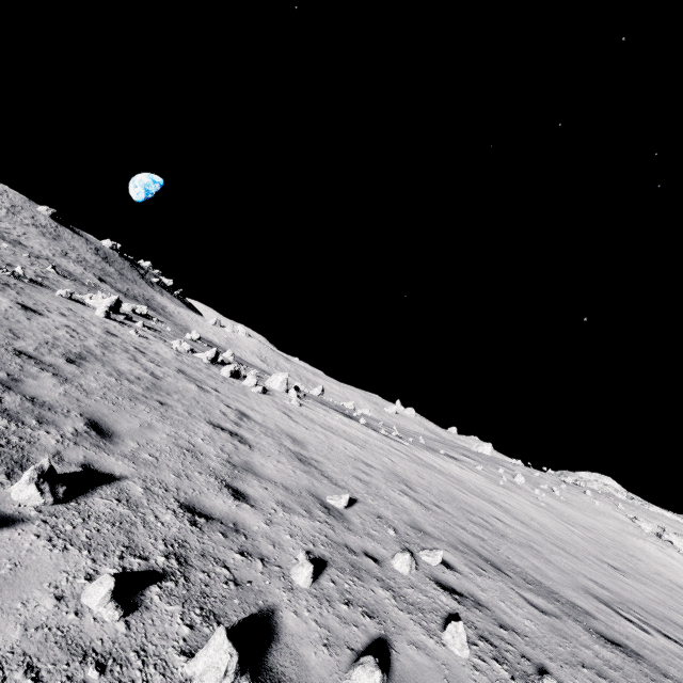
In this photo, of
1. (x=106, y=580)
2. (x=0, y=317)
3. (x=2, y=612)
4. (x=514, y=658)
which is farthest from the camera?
(x=0, y=317)

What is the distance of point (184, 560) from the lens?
3387 mm

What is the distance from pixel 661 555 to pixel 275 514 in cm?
2464

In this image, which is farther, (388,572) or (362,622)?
(388,572)

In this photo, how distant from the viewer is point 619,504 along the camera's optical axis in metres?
25.9

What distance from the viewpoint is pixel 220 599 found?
3121 millimetres

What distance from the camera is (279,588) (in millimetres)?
3639

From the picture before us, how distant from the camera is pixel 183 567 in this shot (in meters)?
3.29

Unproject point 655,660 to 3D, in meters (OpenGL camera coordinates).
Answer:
(6.27, -6.35, -6.81)

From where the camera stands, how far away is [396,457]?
1515cm

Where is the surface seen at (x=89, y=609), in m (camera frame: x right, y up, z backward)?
(-1.82, -1.94, -2.46)

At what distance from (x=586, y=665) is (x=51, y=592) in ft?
23.2

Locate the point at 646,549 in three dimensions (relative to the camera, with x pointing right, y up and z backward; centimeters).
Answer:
(1674, -1141, -1877)

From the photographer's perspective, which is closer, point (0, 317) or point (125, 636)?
point (125, 636)

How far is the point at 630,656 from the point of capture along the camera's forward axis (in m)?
6.32

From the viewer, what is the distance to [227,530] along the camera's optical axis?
13.9ft

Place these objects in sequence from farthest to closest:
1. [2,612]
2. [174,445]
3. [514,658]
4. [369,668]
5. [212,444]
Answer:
[212,444]
[174,445]
[514,658]
[369,668]
[2,612]

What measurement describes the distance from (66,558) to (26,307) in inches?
508

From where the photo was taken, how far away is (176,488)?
184 inches

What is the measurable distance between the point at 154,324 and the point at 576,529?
3646 cm

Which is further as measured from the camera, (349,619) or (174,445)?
(174,445)

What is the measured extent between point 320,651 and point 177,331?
4407cm

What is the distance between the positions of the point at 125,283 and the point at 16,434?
3389 inches
